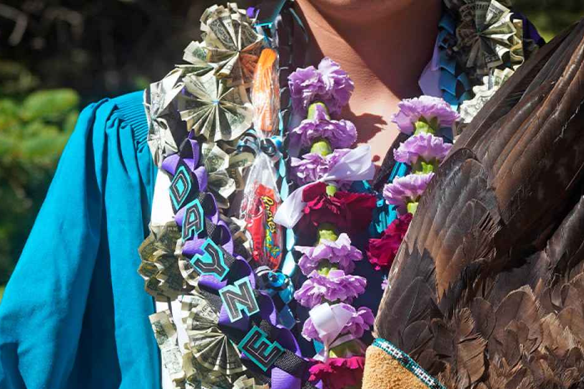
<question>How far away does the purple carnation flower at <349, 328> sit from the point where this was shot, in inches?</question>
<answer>52.1 in.</answer>
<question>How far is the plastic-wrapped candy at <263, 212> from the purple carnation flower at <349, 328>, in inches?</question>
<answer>5.2 in.</answer>
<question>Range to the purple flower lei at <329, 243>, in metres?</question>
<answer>1.333 m.</answer>
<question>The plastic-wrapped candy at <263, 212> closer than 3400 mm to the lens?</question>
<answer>Yes.</answer>
